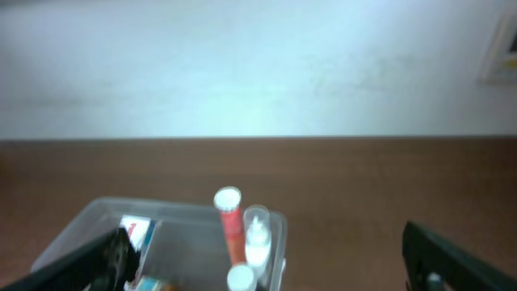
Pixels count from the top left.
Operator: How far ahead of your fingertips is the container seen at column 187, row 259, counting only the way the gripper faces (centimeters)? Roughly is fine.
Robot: Roughly 24 centimeters.
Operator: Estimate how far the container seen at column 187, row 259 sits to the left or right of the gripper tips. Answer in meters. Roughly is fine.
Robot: 0.11 meters left.
